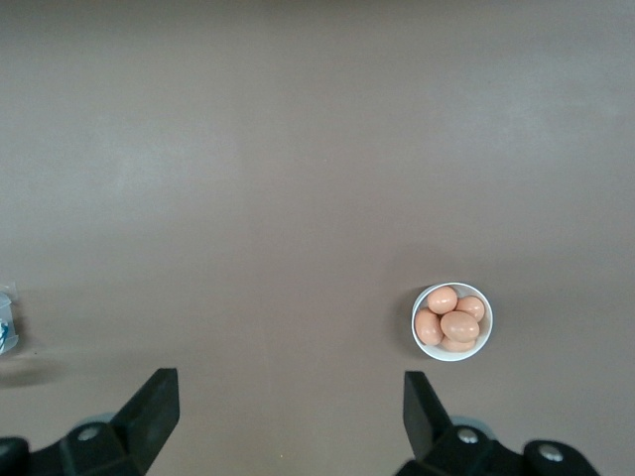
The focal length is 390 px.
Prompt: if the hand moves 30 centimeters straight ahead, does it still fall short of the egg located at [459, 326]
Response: Yes.

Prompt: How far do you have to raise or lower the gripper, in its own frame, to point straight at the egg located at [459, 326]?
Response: It's 10.5 centimeters down in the gripper's frame.

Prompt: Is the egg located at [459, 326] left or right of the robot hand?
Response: Right, I think.

